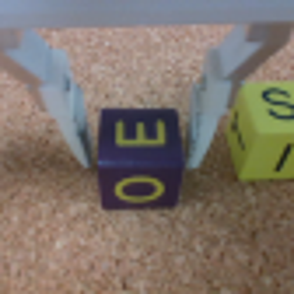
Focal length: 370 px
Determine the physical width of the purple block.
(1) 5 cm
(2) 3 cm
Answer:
2
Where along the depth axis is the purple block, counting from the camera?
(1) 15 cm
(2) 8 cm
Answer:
1
